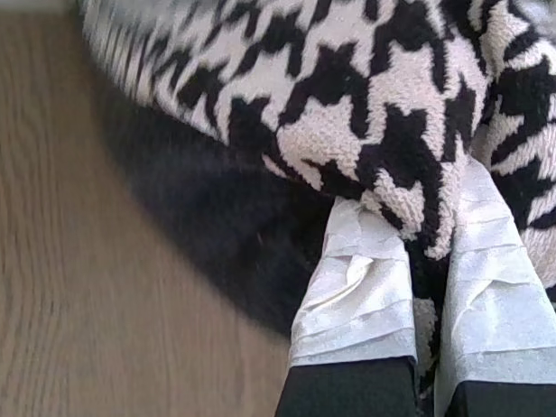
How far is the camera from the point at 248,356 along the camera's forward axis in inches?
24.25

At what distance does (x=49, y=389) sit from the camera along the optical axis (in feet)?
1.81

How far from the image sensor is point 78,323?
550 millimetres

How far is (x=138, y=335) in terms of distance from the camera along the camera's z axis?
573 millimetres

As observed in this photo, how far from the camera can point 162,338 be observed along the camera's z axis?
582mm

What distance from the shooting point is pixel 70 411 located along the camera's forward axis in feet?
1.84

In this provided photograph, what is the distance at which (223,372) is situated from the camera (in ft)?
2.00

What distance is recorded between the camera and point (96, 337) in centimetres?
55.8
